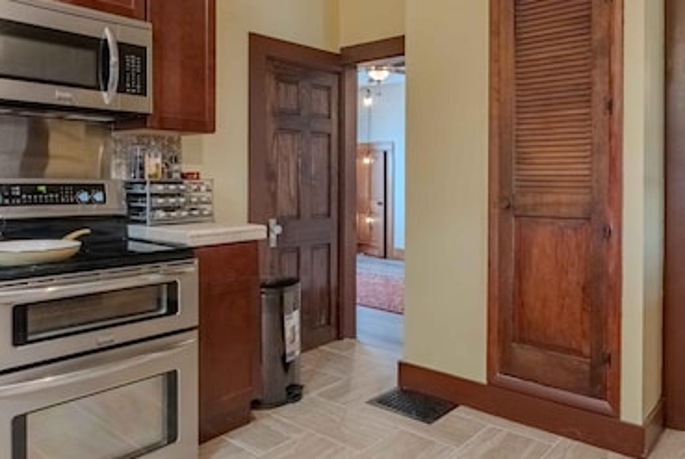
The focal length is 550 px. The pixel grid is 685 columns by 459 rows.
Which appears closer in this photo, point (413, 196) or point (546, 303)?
point (546, 303)

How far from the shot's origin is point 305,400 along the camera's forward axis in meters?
3.20

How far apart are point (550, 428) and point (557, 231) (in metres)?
0.97

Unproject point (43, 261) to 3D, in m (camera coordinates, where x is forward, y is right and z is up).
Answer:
(1.99, -1.07, -0.11)

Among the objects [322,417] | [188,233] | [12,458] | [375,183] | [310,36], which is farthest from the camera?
[375,183]

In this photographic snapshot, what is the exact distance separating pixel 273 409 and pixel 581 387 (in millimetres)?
1583

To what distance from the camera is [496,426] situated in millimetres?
2894

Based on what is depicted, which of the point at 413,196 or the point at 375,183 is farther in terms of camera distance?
the point at 375,183

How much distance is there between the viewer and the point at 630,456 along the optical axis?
2562 millimetres

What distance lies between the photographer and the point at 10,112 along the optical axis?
2365 millimetres

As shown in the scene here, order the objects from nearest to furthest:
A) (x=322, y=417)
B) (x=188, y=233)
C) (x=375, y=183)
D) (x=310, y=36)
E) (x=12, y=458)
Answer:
1. (x=12, y=458)
2. (x=188, y=233)
3. (x=322, y=417)
4. (x=310, y=36)
5. (x=375, y=183)

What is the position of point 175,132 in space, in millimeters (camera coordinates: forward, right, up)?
(2991, -912, 534)

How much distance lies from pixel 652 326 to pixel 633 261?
38 centimetres

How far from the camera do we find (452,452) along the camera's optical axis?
2619 millimetres

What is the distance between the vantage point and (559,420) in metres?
2.78

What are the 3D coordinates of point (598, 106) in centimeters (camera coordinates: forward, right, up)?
(256, 121, 58)

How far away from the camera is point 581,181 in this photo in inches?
104

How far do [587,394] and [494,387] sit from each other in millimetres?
477

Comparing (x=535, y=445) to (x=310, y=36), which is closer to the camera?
(x=535, y=445)

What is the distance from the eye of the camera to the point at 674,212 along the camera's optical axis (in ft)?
8.93

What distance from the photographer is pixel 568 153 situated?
268 centimetres

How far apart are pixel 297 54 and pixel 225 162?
0.99 meters

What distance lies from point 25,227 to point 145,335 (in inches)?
29.9
